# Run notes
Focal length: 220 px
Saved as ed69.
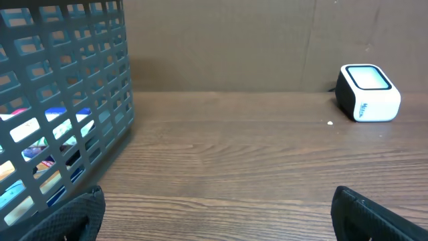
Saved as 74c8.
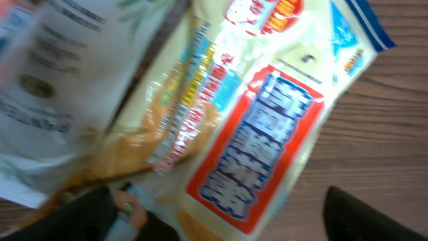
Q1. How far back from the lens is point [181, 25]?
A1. 4.8 inches

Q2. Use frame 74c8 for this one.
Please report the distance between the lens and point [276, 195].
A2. 4.6 inches

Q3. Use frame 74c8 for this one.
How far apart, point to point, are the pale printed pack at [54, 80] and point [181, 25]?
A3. 2.7 inches

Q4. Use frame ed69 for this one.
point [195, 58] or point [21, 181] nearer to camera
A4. point [21, 181]

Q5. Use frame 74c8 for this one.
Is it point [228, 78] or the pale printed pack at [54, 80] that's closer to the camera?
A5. the pale printed pack at [54, 80]

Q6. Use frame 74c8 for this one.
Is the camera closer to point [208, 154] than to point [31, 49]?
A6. no

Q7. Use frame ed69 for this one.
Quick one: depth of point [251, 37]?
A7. 21.8 inches

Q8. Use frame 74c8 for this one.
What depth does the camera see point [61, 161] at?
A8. 4.3 inches

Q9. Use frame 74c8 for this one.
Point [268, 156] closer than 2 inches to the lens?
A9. no

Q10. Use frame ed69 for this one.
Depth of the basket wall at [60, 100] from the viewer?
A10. 9.2 inches

